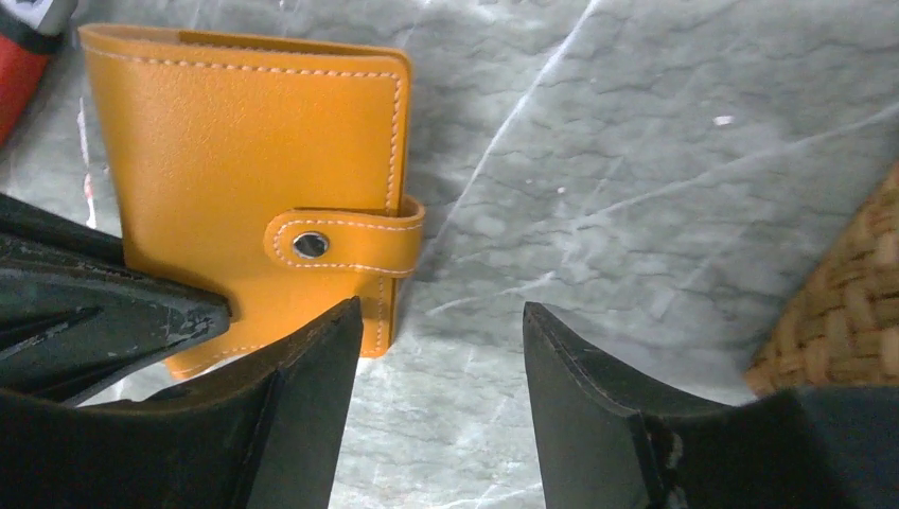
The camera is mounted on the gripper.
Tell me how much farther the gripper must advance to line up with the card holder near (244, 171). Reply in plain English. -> Only counting the approach direction, the card holder near (244, 171) is forward of the fingertip plane by 0.7 cm.
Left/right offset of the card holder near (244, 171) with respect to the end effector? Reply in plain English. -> Laterally, the card holder near (244, 171) lies away from the gripper tips by 4.7 cm left.
